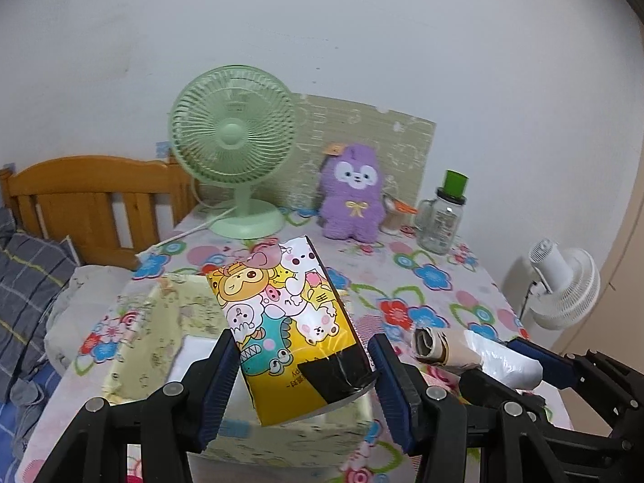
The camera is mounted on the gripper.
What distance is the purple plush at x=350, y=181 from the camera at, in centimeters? The purple plush at x=350, y=181 sits 55.3 centimeters from the camera.
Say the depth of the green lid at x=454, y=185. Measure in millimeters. In camera coordinates, the green lid at x=454, y=185 has a depth of 510 millimeters.
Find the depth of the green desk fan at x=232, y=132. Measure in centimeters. The distance from the camera to the green desk fan at x=232, y=132 is 38.0 centimeters.
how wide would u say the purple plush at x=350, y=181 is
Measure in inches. The true width of the purple plush at x=350, y=181 is 4.8 inches.
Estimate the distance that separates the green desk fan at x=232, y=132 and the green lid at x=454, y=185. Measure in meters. The distance separating the green desk fan at x=232, y=132 and the green lid at x=454, y=185 is roughly 0.446 meters.
